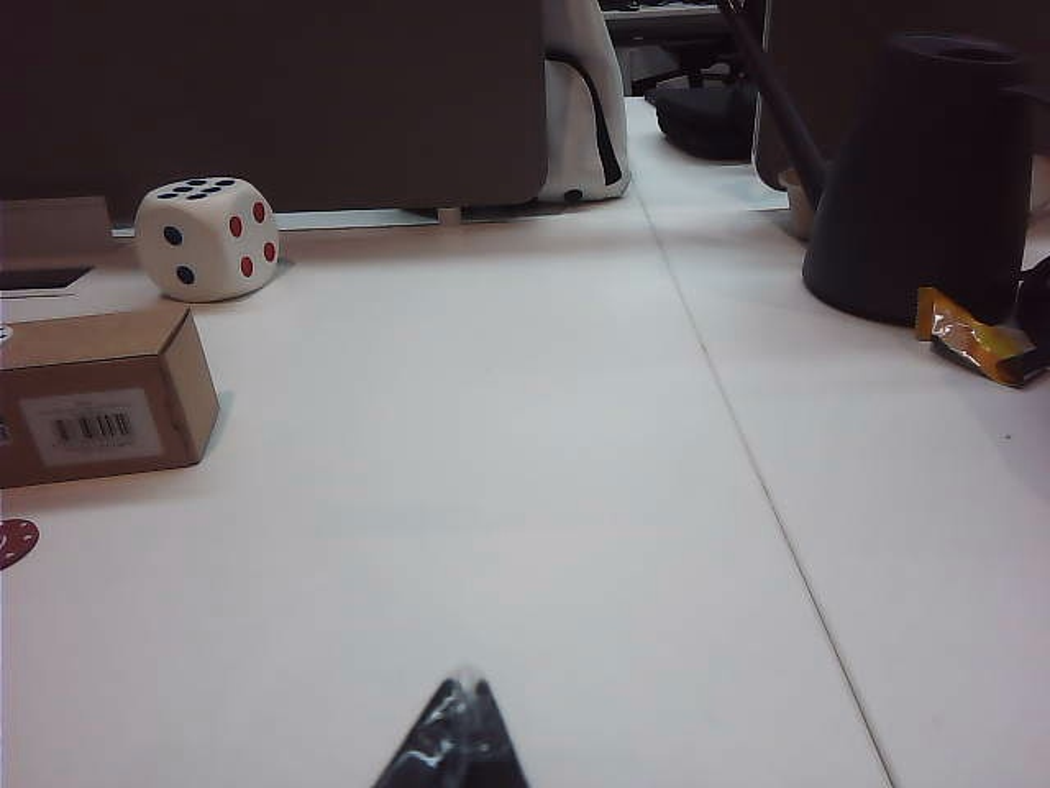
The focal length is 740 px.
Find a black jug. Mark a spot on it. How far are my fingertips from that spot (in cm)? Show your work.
Where the fingertips would meet: at (464, 682), depth ≈ 9.6 cm
Black jug: at (926, 183), depth ≈ 47.2 cm
Ahead = object depth - fingertip depth = 47.2 - 9.6 = 37.6 cm
Right of the fingertips ≈ 25.5 cm
Down from the fingertips ≈ -16.8 cm
Straight-line distance = √(ahead² + right² + down²) = √(37.6² + 25.5² + (-16.8)²) = 48.4 cm
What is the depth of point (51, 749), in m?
0.255
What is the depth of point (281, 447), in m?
0.412
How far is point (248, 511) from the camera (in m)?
0.365
